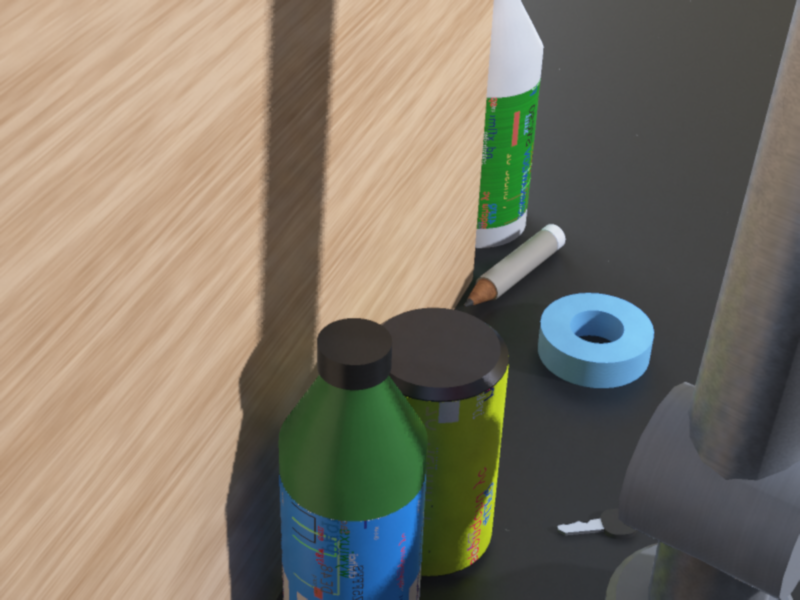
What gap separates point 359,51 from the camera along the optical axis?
58.1cm

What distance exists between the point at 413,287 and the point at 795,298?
28.5cm

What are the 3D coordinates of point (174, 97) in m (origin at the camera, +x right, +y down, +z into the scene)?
(-0.072, -0.064, 0.435)

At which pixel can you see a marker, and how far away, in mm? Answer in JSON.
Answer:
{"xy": [516, 265], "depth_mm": 860}

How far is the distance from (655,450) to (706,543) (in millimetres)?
42

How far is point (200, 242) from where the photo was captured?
1.574 feet

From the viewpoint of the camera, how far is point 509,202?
88.6cm

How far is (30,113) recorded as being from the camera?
36.2cm

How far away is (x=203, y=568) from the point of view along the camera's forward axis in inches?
22.02

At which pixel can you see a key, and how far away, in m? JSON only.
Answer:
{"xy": [601, 525], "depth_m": 0.700}

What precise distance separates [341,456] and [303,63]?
156 mm

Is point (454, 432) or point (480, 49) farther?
point (480, 49)

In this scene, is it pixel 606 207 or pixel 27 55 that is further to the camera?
pixel 606 207

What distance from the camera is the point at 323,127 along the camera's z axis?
563mm

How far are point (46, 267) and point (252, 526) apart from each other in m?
0.24

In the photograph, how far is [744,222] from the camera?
1.670 ft

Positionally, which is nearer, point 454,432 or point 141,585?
point 141,585

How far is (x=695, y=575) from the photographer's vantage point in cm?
57.5

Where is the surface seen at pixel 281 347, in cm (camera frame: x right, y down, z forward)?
(-5.0, 2.0, 58.1)
